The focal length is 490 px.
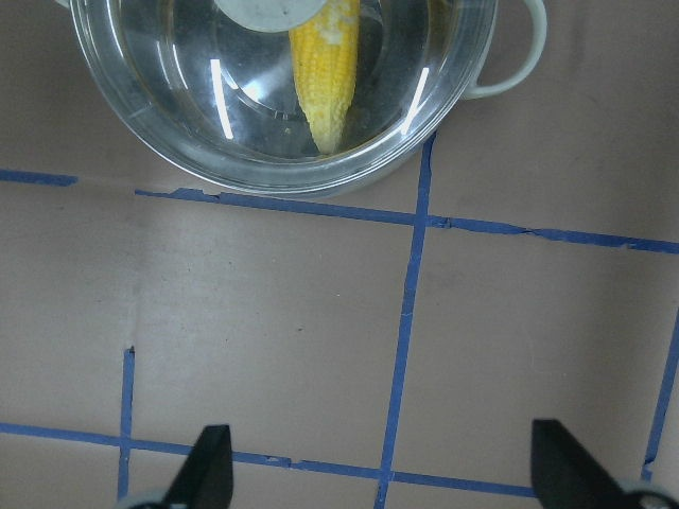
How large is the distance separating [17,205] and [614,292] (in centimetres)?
52.4

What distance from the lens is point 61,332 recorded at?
44.6cm

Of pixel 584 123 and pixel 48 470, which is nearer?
pixel 584 123

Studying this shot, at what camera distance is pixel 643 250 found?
0.416 m

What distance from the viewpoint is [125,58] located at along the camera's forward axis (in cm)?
29.4

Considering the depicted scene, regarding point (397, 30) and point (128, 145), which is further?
point (128, 145)

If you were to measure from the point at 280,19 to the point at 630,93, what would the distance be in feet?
1.009

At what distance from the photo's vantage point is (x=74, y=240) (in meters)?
0.434

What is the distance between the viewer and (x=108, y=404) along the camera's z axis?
45.3 centimetres

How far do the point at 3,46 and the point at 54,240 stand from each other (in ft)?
0.553

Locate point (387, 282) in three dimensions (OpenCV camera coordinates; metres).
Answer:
(0.040, 0.024, 0.428)

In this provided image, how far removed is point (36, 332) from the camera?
44.7 centimetres

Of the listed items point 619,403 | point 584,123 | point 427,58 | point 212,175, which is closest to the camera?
point 212,175

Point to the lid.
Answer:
[181, 97]

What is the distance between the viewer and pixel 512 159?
41.0cm

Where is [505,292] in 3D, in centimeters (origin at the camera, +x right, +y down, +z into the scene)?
(14.1, 3.2, 42.5)

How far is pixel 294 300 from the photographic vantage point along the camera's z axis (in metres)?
0.433

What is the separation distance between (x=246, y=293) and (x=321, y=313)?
0.225ft
